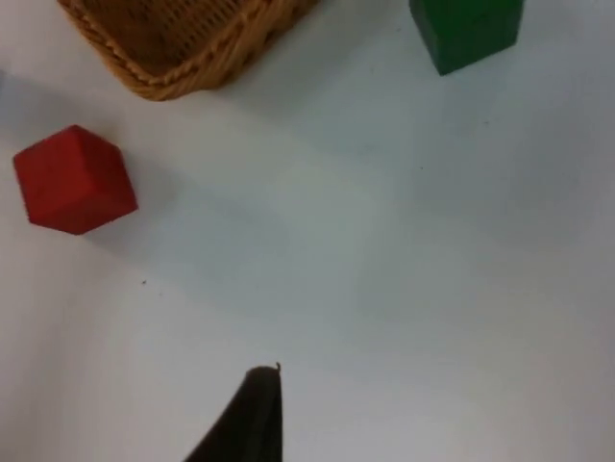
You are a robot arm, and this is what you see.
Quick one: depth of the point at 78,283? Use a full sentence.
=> The point at 78,283 appears at a camera distance of 405 mm.
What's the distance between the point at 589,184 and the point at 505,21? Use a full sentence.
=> A string stretched from the point at 589,184 to the point at 505,21 would measure 103 mm.
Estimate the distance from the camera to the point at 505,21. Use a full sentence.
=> Looking through the camera, the point at 505,21 is about 326 mm away.
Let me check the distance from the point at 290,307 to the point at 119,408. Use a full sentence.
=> The estimated distance from the point at 119,408 to the point at 290,307 is 131 mm.
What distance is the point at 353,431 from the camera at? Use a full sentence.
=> The camera sees the point at 353,431 at a depth of 347 mm.
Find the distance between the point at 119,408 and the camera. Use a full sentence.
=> From where the picture was taken, the point at 119,408 is about 383 mm away.
